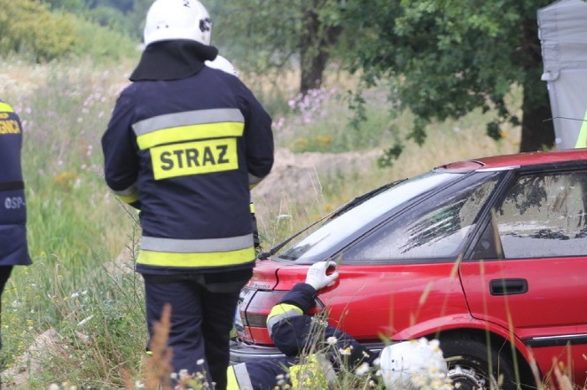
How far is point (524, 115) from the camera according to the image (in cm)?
2422

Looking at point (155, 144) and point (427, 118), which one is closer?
point (155, 144)

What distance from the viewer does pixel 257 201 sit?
63.7ft

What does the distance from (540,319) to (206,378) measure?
211 centimetres

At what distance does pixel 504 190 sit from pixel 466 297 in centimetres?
74

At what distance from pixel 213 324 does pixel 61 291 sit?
5234mm

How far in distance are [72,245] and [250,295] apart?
35.3 ft

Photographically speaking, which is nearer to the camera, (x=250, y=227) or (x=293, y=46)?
(x=250, y=227)

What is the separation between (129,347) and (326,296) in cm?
227

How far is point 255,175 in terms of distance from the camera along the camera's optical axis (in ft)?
29.2

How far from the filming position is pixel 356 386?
9.48m

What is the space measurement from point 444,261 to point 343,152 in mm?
27387

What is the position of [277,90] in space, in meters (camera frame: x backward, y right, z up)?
(-53.11, -0.40, 2.52)

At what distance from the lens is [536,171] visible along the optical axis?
10.5 m

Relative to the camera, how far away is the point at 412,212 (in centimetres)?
1042

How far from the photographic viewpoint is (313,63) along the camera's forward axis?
52523mm

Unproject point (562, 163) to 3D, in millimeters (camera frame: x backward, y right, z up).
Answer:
(-10600, 1300, 152)

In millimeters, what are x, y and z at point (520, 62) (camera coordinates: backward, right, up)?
(-22941, 2367, 1385)

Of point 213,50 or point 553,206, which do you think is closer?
point 213,50

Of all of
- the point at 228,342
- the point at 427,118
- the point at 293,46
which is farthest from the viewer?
the point at 293,46

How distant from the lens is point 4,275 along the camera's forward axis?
392 inches

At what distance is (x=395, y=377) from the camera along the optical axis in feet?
28.9

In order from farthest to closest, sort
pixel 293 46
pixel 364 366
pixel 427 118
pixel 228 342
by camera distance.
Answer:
pixel 293 46, pixel 427 118, pixel 228 342, pixel 364 366
